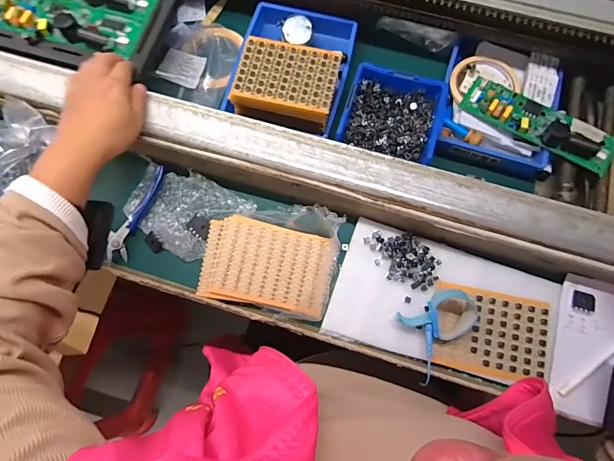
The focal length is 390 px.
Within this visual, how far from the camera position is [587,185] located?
511 millimetres

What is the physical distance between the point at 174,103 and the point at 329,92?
0.184m

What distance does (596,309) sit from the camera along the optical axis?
1.381ft

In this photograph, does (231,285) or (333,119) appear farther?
(333,119)

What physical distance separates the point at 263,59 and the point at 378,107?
0.164 metres

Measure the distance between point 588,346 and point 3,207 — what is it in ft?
1.874

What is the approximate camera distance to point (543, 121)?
50.8 cm

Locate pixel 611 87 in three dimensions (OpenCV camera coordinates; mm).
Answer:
(420, -197, 540)

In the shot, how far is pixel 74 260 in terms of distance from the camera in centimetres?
34.7

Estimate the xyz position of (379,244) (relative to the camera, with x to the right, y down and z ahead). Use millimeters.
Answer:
(82, 16, 440)

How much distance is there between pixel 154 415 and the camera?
3.531ft

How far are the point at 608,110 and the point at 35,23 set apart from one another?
75.2 cm

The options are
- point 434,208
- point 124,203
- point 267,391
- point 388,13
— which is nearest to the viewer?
point 267,391

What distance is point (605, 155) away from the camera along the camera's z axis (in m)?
0.484

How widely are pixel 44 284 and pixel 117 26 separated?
34.4cm

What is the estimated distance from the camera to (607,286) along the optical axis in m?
0.417

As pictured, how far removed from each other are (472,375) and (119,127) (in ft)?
1.452

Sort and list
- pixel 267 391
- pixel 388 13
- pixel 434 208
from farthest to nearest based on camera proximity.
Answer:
1. pixel 388 13
2. pixel 434 208
3. pixel 267 391

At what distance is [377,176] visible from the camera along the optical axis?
1.335 ft

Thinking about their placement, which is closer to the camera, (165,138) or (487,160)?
(165,138)

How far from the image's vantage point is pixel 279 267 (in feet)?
1.432

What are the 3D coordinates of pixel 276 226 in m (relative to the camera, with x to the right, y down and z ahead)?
(-0.035, -0.004, 0.445)

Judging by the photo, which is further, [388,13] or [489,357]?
[388,13]
